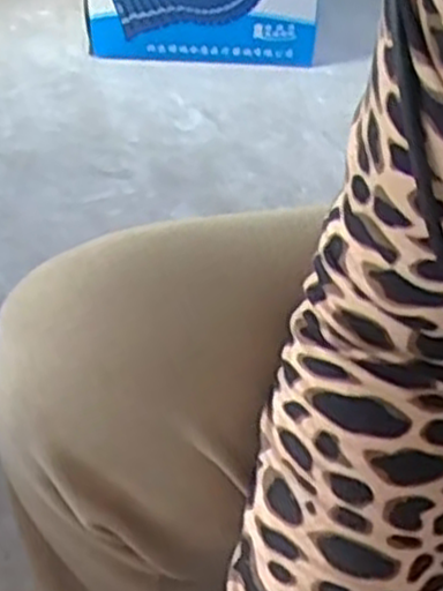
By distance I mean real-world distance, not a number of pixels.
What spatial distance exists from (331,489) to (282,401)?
3.9 cm

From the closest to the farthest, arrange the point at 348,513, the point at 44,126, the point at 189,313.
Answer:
the point at 348,513 → the point at 189,313 → the point at 44,126

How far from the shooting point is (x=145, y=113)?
1365mm

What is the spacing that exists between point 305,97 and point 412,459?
1162 mm

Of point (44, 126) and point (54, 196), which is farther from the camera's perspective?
point (44, 126)

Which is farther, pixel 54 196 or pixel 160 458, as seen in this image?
pixel 54 196

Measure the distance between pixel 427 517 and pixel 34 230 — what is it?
892 mm

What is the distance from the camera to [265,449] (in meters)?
0.347

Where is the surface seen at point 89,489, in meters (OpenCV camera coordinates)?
(-0.054, 0.080, 0.373)

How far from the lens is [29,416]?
364 mm

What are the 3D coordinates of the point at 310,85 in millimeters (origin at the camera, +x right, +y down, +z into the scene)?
(151, -353, 1448)

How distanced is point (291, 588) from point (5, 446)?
0.461 feet

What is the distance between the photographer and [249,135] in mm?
1339

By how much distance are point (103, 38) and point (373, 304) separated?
1.288 meters

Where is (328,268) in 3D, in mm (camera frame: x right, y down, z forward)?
(40, -10, 330)

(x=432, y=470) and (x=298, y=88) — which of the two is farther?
(x=298, y=88)

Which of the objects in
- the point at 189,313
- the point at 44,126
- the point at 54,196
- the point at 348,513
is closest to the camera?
the point at 348,513

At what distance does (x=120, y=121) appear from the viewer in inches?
53.85

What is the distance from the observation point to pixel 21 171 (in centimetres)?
125.3

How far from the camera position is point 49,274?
377 millimetres

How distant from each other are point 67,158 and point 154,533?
3.193 ft

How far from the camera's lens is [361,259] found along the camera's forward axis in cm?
31.8

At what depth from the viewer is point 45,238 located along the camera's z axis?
3.764ft
